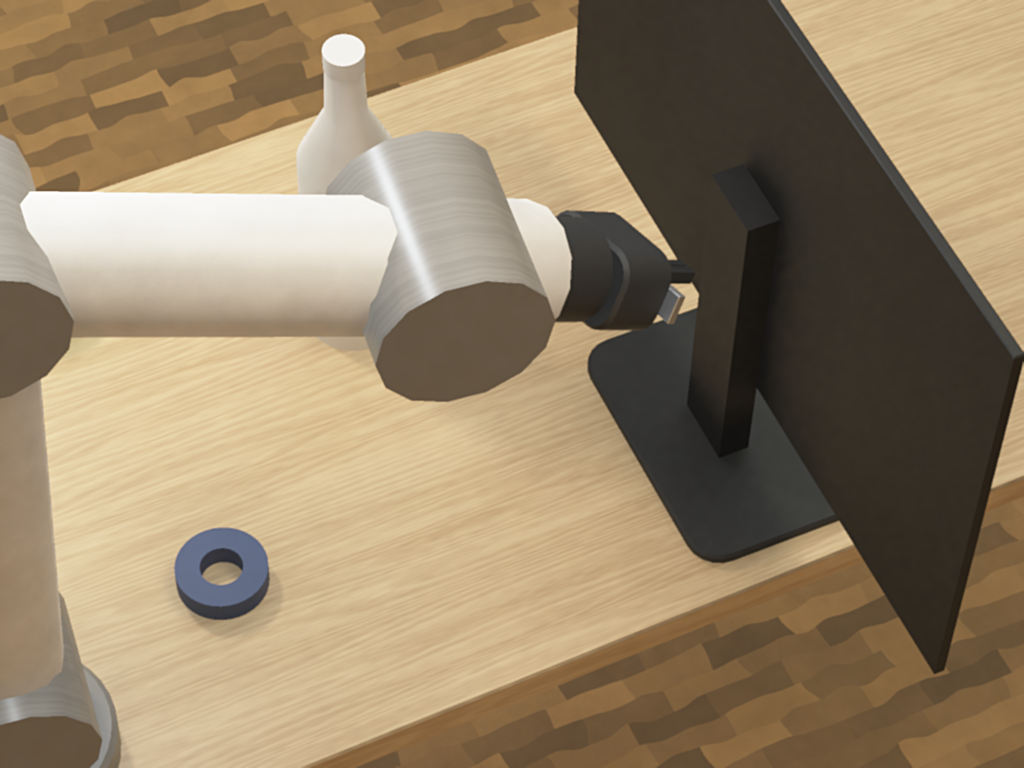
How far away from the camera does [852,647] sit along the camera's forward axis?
9.822 ft

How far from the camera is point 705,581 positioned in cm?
219.5

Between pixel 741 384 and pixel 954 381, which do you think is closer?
pixel 954 381

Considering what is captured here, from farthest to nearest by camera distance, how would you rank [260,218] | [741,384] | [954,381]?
[741,384] > [954,381] > [260,218]

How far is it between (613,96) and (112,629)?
1.824 ft

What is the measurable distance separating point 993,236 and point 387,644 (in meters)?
0.616

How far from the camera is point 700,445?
2.255 m

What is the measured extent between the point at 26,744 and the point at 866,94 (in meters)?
0.934

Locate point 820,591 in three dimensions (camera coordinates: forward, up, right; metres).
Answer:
(3.033, -0.211, 0.314)

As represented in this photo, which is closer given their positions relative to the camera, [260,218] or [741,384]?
[260,218]

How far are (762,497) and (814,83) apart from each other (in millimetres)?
424

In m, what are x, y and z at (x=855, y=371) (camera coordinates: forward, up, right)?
(2.005, 0.008, 0.231)

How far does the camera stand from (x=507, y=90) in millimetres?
2480

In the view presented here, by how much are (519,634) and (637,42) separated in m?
0.443

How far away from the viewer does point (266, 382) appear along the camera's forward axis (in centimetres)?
229.6

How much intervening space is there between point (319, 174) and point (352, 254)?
482 millimetres

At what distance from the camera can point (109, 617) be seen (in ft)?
7.112

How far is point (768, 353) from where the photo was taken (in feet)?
7.057

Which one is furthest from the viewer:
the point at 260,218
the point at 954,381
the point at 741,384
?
the point at 741,384

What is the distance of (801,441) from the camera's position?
2147mm

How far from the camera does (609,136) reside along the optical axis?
2.323 m

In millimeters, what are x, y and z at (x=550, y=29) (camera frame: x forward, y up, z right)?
(3492, 416, 45)

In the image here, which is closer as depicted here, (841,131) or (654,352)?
(841,131)
